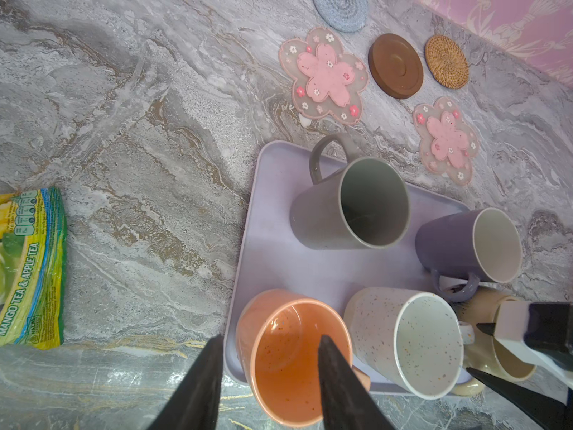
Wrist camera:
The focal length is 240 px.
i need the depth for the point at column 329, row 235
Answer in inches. Roughly 9 inches.
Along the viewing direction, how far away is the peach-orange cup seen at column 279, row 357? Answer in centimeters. Roughly 27 centimeters.
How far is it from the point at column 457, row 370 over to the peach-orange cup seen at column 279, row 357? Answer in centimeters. Roughly 18 centimeters.
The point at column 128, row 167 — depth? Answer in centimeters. Roughly 26 centimeters.
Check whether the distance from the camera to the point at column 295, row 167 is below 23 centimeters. Nope.
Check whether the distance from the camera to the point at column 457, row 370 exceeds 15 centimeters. Yep.
